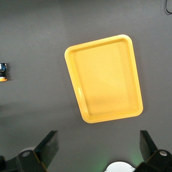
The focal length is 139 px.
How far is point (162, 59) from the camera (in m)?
0.542
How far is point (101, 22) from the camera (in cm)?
52.7
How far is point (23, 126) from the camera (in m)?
0.682
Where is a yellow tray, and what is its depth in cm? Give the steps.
Pixel: (74, 54)
Opposite edges: (96, 40), (112, 119)
Size in the image = sqrt((112 - 96)**2 + (119 - 40)**2) = 81 px
True size ~ 33.4 cm
Distance from the camera = focal length * true size / size in the image = 139 * 33.4 / 81 = 57.3 cm
